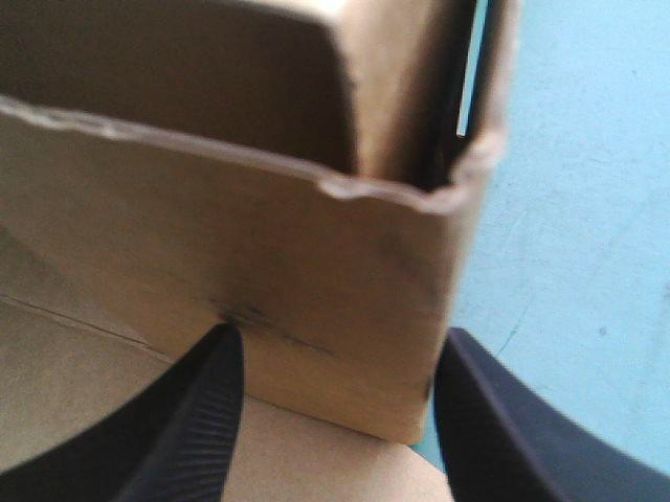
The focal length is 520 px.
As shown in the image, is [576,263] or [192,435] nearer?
[192,435]

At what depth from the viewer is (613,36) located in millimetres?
327

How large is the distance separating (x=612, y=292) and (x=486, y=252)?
2.27 inches

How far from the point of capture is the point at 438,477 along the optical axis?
20.1 centimetres

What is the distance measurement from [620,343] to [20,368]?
10.75 inches

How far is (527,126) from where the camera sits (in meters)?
0.296

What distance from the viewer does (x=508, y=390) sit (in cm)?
9.0

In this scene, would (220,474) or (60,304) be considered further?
(60,304)

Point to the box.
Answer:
[262, 231]

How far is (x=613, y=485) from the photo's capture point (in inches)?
2.49

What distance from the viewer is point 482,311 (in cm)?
24.0

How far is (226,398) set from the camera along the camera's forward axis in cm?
10.5

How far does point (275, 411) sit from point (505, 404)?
0.152 m

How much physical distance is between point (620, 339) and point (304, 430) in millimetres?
141

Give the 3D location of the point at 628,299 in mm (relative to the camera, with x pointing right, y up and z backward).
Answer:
(133, -33, -236)

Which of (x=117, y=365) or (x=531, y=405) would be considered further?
(x=117, y=365)

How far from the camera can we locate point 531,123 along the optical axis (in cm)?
29.7

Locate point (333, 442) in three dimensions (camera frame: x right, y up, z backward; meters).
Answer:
(0.000, -0.088, -0.211)
